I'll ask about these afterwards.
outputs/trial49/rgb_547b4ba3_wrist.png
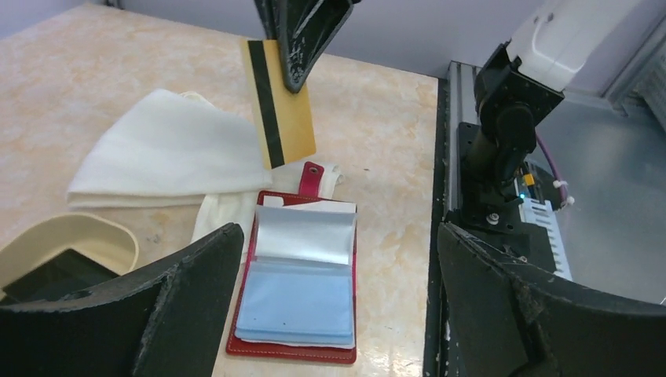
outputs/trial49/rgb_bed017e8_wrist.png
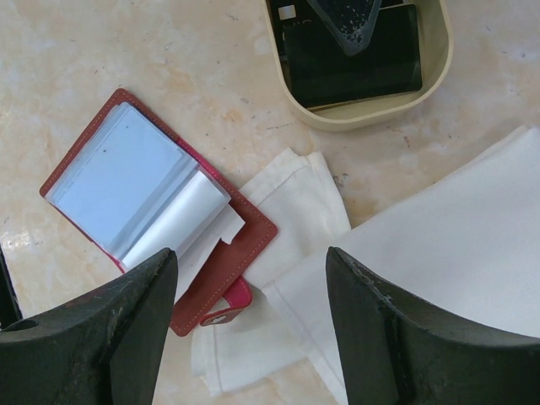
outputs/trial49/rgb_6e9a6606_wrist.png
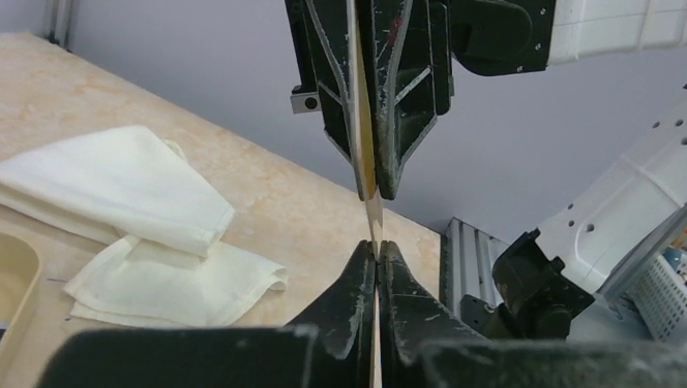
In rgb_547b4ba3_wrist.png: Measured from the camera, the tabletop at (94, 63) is five hundred twenty-three millimetres away.
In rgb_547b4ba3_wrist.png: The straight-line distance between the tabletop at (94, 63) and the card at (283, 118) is four hundred sixty-five millimetres.
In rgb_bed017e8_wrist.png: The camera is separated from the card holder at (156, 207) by two hundred sixty-one millimetres.
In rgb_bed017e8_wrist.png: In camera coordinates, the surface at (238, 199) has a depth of two hundred fifty-two millimetres.
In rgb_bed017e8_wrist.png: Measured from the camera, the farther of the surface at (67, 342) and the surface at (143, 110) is the surface at (143, 110).
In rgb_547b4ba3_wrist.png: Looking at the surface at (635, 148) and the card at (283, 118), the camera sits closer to the card at (283, 118).
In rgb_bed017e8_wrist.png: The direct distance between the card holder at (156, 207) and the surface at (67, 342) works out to two hundred five millimetres.
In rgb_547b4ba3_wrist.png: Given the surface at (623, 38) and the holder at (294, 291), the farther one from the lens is the surface at (623, 38).
